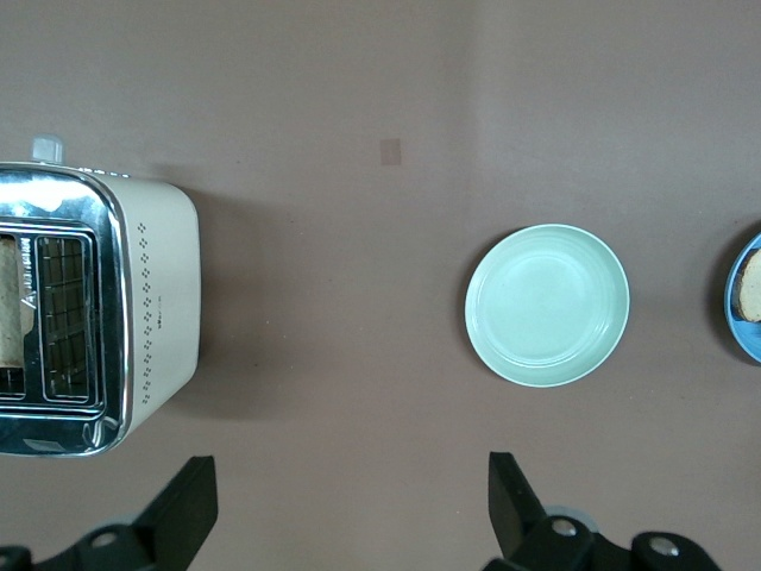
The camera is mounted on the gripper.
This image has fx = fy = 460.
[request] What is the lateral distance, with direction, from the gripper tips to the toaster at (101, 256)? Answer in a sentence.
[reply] Centering the tool tip on the toaster calls for a sideways translation of 8.5 in left.
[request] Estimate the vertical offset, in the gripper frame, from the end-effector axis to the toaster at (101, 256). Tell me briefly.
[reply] The gripper should go 2.8 in up.
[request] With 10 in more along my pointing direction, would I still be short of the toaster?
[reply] No
